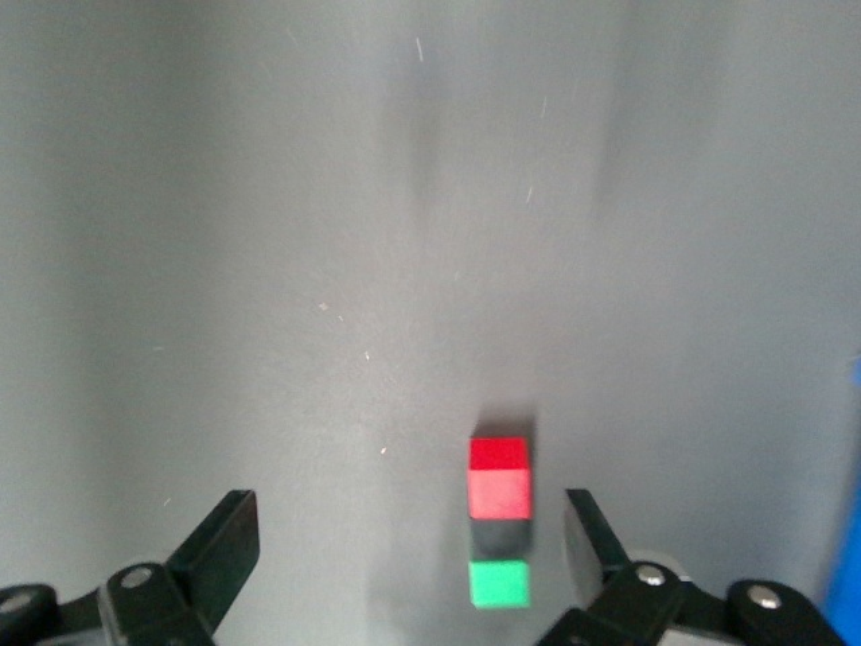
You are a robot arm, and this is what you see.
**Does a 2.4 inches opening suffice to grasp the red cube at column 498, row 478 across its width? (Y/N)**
Y

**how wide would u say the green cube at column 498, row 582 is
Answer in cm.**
3.5 centimetres

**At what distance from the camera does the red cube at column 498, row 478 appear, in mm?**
292 millimetres

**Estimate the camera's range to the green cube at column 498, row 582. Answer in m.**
0.317 metres

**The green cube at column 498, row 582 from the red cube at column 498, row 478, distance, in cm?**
7.6 centimetres

